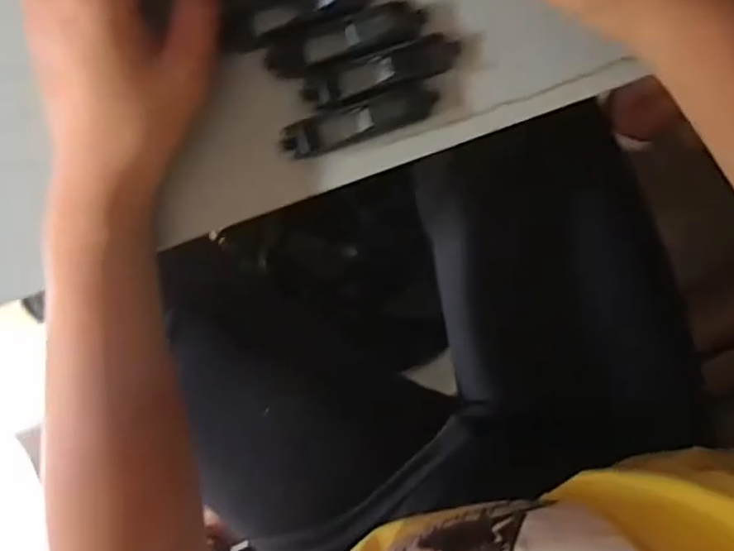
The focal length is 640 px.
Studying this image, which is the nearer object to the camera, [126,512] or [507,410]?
[126,512]

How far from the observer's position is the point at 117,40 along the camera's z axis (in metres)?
0.239

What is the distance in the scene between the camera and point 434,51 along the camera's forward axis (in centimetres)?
29.5

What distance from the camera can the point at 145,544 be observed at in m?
0.278

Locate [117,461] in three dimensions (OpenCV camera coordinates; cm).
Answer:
(-10.6, 7.9, 27.2)

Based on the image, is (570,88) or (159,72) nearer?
(159,72)

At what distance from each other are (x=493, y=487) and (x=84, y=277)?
33.8cm

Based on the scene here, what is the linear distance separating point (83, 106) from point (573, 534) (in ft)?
0.910

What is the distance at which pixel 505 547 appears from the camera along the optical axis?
295 millimetres

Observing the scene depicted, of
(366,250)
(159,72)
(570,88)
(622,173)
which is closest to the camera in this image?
(159,72)

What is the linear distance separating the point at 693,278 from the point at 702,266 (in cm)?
1.4

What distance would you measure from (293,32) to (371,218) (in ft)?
1.098

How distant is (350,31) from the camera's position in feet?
0.943

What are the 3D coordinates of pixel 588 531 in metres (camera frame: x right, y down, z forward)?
(0.101, 0.117, 0.291)

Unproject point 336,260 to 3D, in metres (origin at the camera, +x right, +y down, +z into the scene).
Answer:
(-0.030, -0.015, 0.616)

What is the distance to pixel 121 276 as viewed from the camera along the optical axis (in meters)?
0.268

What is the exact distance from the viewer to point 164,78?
0.253 meters

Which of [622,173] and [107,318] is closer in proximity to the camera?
[107,318]

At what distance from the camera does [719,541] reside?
0.262 m

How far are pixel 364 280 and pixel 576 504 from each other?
12.71 inches

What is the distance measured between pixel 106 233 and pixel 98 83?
58 millimetres

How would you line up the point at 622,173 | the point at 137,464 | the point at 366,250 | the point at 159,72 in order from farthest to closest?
the point at 366,250, the point at 622,173, the point at 137,464, the point at 159,72

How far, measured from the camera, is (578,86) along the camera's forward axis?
1.016 feet
